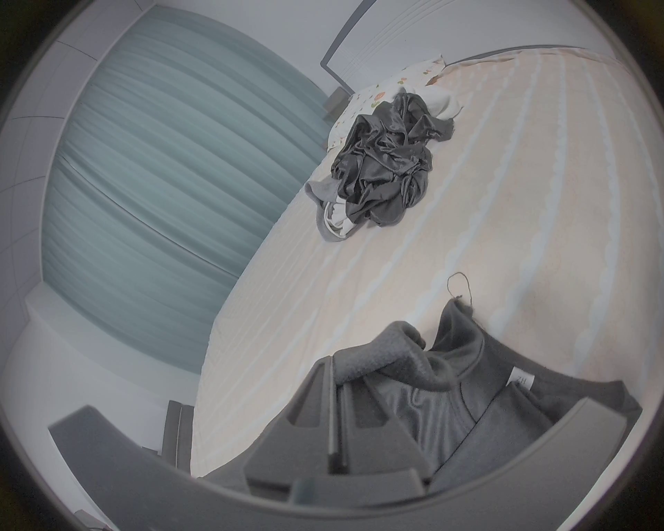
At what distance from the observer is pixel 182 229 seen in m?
1.202

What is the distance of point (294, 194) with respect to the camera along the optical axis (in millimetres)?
1438

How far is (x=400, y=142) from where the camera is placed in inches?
11.30

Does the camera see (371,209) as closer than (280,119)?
Yes

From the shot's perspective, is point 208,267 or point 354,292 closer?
point 354,292

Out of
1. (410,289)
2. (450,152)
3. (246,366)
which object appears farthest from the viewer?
(246,366)

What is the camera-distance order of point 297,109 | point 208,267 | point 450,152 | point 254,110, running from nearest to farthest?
1. point 450,152
2. point 254,110
3. point 297,109
4. point 208,267

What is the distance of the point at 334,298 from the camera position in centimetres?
30.3

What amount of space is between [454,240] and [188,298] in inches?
78.78

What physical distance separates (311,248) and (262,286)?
31.7cm

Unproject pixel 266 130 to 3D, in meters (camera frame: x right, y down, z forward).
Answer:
(-0.510, -1.062, 1.150)

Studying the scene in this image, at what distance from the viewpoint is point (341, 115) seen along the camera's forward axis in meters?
0.888

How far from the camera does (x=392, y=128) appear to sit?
29.4cm

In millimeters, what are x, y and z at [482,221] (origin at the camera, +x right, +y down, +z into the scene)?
(177, -52, 167)

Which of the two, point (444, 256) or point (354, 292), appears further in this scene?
point (354, 292)

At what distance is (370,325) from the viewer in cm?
22.2

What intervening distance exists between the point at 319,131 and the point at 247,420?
5.922 feet

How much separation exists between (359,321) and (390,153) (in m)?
0.293

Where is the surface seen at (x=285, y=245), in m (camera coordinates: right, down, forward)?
(-0.187, -0.082, 0.706)

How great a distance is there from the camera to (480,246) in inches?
6.26

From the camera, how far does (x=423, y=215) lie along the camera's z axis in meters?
0.244

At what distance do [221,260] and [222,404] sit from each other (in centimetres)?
126.3

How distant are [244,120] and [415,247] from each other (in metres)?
1.571
